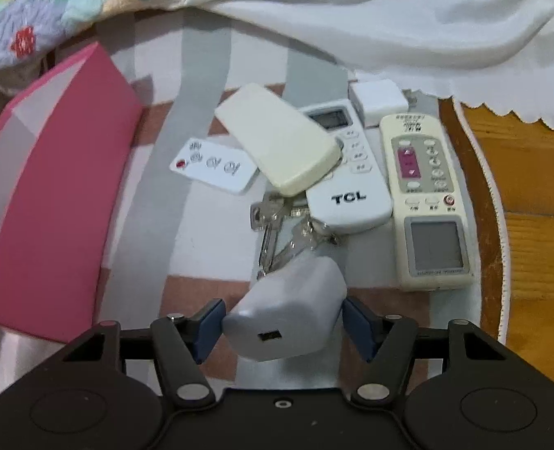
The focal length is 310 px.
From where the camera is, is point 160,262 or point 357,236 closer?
point 357,236

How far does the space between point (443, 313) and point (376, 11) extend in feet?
0.925

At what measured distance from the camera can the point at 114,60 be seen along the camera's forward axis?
0.327m

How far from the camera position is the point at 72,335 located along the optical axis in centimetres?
18.7

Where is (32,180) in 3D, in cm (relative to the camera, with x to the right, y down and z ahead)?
(-17.7, -3.4, 16.6)

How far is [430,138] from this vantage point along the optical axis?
203mm

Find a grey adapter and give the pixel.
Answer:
(291, 308)

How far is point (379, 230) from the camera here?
7.94 inches

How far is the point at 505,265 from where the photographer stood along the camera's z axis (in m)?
0.164

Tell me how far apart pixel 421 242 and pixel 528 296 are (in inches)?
3.79

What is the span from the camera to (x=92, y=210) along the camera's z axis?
0.231 m

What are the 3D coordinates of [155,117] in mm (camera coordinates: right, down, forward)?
(-139, -123, 313)

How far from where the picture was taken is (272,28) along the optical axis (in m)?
0.268

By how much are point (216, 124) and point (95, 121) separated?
12.0 centimetres

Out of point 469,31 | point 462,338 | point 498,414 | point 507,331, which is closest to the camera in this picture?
point 498,414

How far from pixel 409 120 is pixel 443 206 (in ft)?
0.261

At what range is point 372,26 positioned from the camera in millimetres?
234

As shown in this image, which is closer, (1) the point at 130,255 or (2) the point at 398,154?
(2) the point at 398,154
